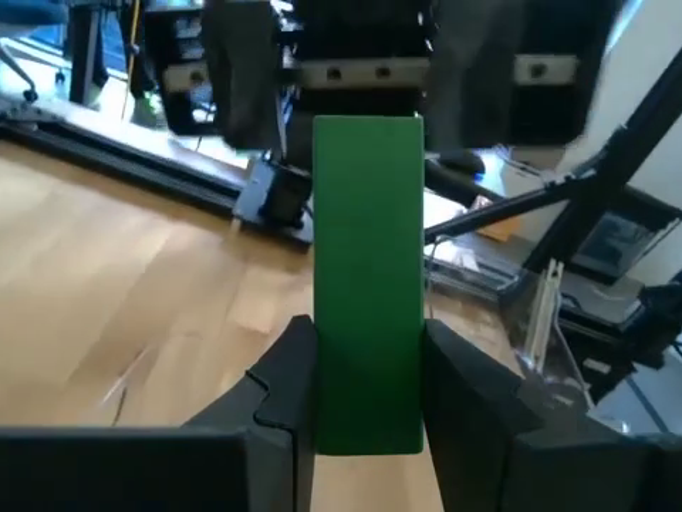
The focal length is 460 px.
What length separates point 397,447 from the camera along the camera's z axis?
9.7 cm

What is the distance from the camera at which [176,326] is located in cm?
43.6

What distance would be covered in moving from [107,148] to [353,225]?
2.100ft

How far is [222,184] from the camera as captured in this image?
2.156ft

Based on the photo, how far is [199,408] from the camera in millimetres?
373

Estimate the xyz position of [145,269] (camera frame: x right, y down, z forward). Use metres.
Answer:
(-0.209, 0.014, 0.484)

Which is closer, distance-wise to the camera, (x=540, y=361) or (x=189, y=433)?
(x=189, y=433)

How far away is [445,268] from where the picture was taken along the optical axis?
70.6 cm

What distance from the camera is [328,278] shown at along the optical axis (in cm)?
9.7

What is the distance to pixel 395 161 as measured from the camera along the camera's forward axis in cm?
9.8

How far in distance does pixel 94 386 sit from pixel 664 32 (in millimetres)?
3540

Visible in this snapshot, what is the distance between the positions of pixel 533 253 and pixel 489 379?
0.641 m

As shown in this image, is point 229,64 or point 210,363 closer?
point 229,64

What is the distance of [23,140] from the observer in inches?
22.69

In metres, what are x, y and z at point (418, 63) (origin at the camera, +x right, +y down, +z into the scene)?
(0.035, -0.087, 0.207)

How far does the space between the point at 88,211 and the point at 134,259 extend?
98mm

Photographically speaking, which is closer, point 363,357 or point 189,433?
point 189,433

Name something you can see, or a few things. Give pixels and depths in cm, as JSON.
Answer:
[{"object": "green block", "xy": [367, 285], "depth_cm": 9.7}]
